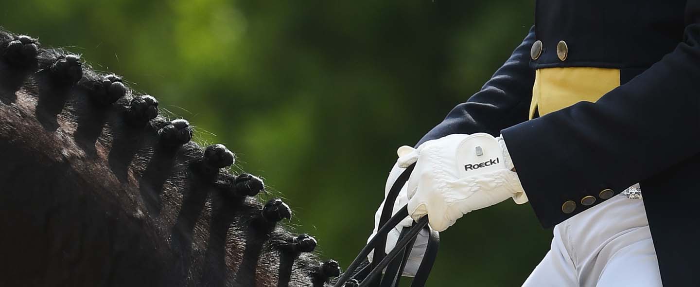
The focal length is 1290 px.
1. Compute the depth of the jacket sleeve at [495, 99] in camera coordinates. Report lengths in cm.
~173.4 cm
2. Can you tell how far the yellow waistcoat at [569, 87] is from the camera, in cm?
~141.8 cm
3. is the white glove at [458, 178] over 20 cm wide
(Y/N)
N
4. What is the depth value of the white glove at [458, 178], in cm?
~137.2 cm
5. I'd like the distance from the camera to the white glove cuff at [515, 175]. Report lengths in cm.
~135.5 cm
